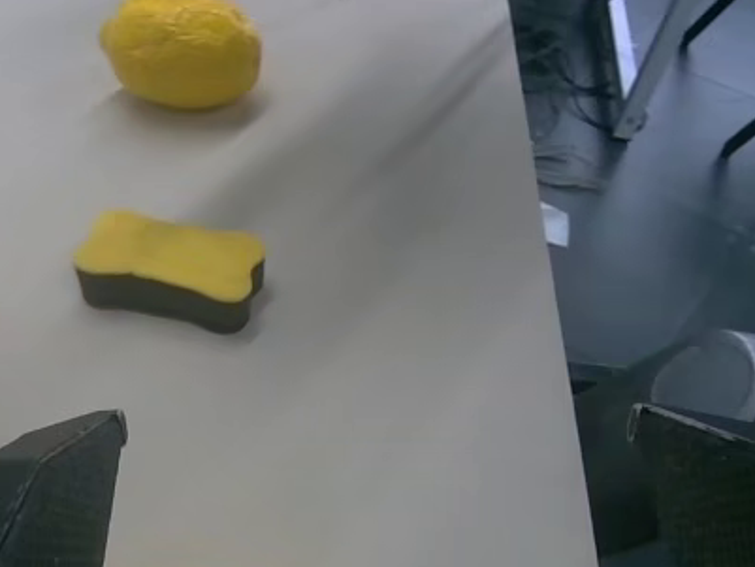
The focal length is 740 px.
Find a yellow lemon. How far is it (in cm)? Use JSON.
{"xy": [185, 51], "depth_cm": 33.5}
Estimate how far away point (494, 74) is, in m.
0.399
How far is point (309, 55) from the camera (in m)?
0.405
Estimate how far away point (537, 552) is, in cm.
23.6
